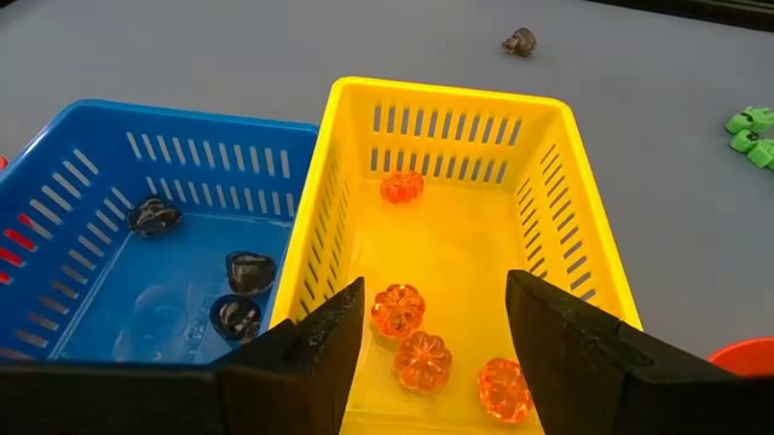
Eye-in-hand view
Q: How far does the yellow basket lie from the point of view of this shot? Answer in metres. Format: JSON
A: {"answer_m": 0.212}
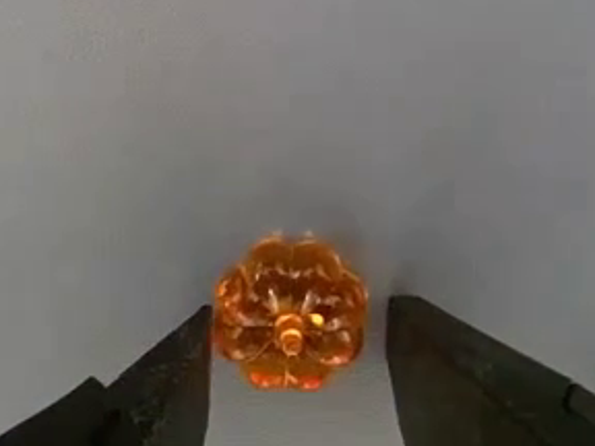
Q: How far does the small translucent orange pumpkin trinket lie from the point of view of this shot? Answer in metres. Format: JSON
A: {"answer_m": 0.095}
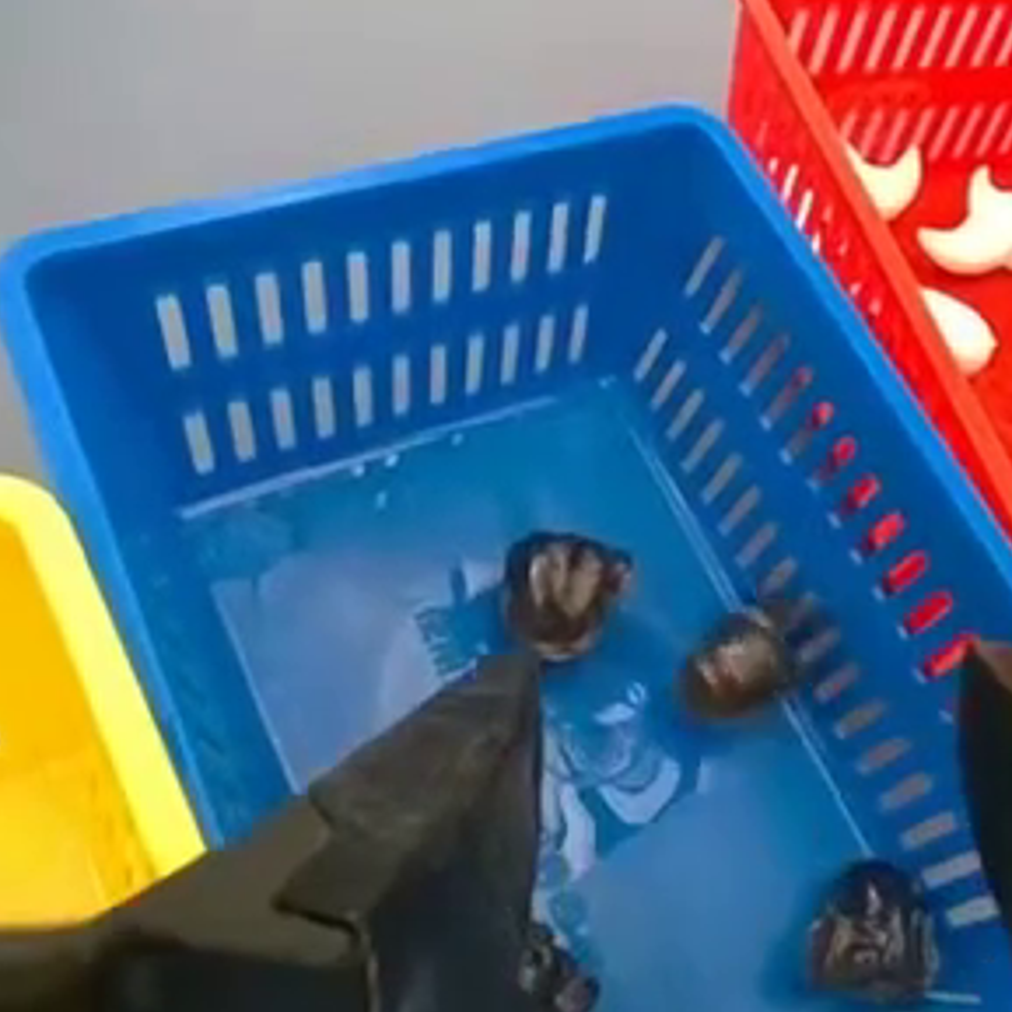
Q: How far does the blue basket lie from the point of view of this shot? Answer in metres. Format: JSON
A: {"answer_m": 0.191}
